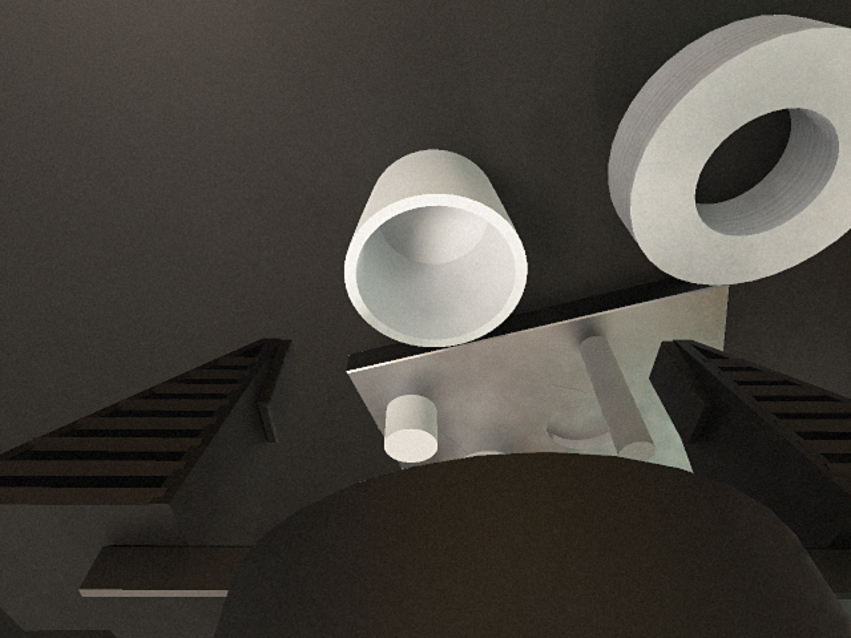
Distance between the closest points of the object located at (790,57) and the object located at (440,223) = 30 mm
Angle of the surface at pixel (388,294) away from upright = 5°
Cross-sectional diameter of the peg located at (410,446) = 19 mm
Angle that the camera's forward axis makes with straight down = 38°
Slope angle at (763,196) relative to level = 90°
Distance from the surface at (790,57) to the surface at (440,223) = 87 mm
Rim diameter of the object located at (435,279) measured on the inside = 38 mm
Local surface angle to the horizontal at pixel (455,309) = 85°
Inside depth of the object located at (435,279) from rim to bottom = 33 mm
